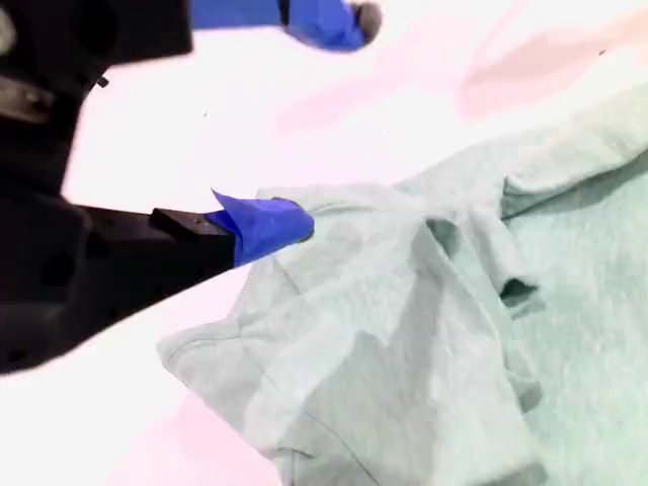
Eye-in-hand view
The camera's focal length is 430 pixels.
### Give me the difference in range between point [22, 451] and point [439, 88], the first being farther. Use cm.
9.9 cm

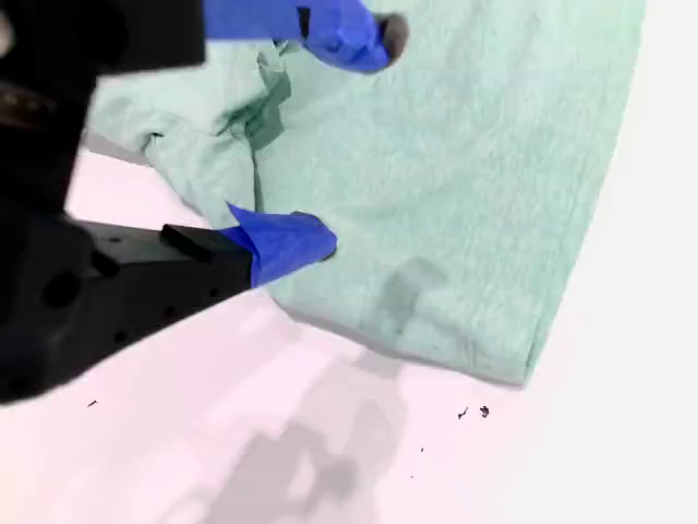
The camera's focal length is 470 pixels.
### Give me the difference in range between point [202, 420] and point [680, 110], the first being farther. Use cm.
2.5 cm

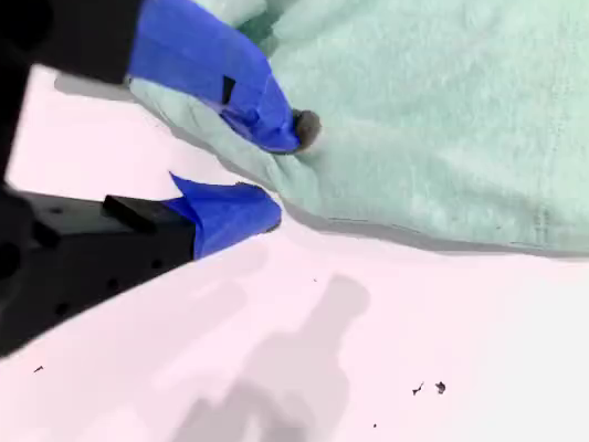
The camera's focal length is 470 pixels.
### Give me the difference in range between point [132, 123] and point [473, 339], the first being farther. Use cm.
10.1 cm

